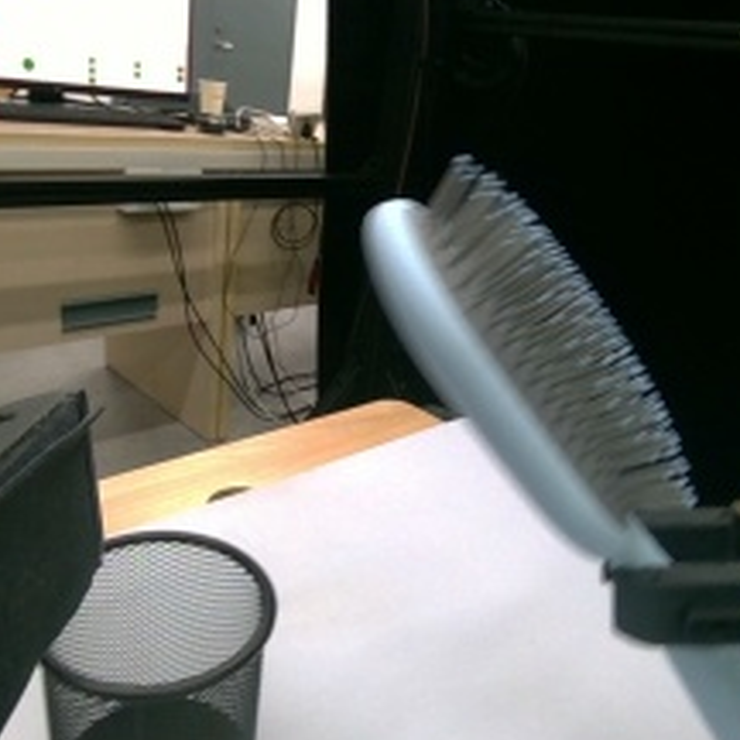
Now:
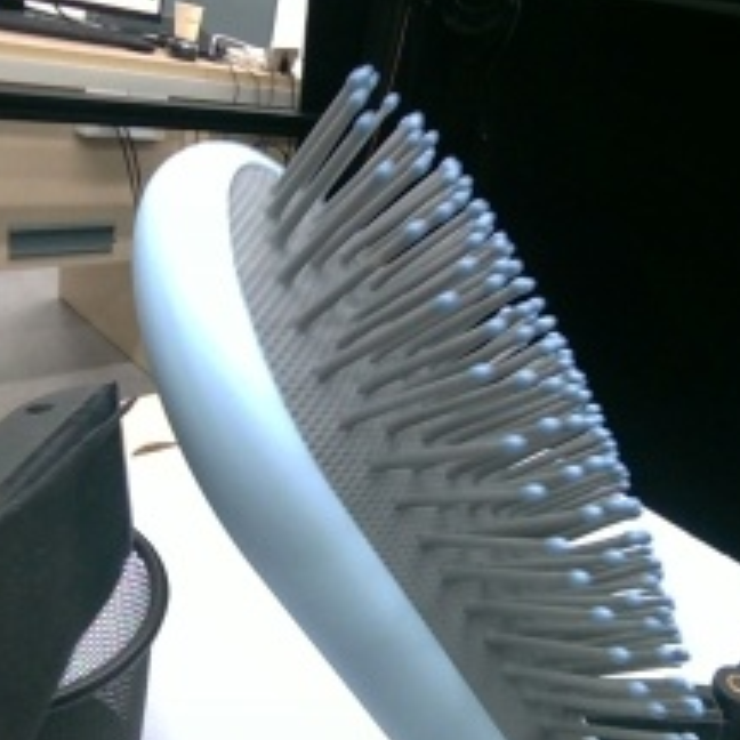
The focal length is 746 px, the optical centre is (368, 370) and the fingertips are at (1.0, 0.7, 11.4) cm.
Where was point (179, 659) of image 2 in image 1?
[296, 664]
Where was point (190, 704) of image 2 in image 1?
[310, 706]
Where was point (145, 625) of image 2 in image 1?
[257, 632]
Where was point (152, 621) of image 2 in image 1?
[263, 630]
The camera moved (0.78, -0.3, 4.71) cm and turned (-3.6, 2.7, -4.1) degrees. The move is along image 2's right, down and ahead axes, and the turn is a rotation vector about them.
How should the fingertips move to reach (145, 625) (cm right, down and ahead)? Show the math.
Same point in image 1: (257, 632)
Lens distortion: small
Without the rotation = (257, 632) rotated by (3.6, -2.7, 4.1) degrees = (207, 573)
Disparity in x = 207 - 145 = 62 px
Pixels from centre = 207 - 368 = -161 px
Depth = (focal length * move right - pixels from centre * move ahead) / disparity = (746 * 0.78 - (-161) * 4.71) / 62 = (581.88 - (-758.31)) / 62 = 1340.19 / 62 = 21.6 cm
Right of the camera = (x - centre x) * depth / focal length = (145 - 368) * 21.6 / 746 = -6.5 cm
Down from the camera = (y - centre y) * depth / focal length = (625 - 370) * 21.6 / 746 = 7.4 cm
Offset = (right, down, depth) - fingertips = (-6.5, 7.4, 21.6) - (1.0, 0.7, 11.4) = (-7.5, 6.7, 10.2) cm
Between the fingers? no
